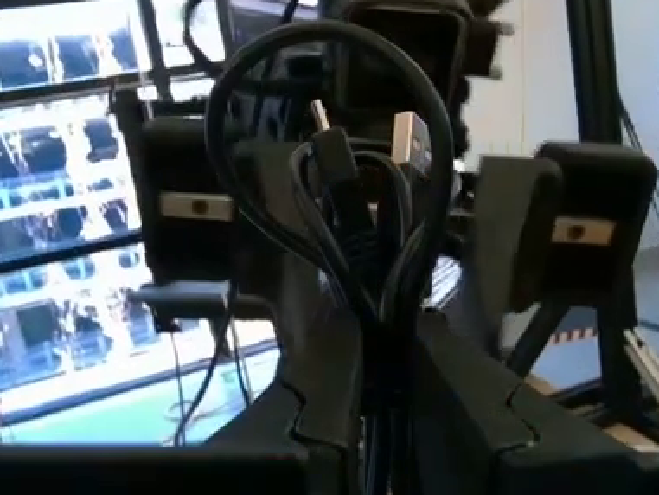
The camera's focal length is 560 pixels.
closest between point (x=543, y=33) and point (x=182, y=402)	Point (x=182, y=402).
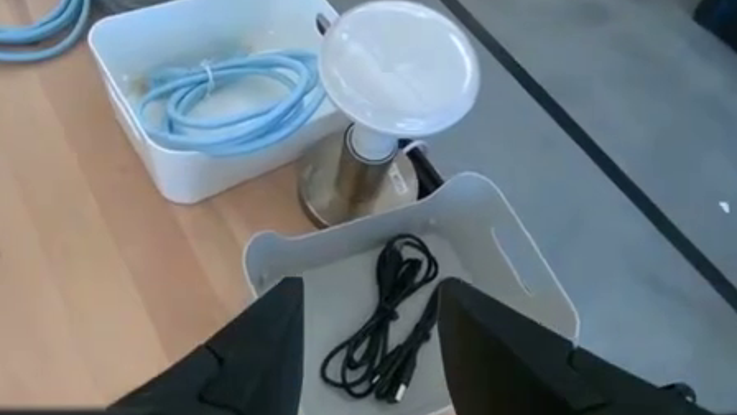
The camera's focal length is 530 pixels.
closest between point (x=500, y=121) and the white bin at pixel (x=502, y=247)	The white bin at pixel (x=502, y=247).
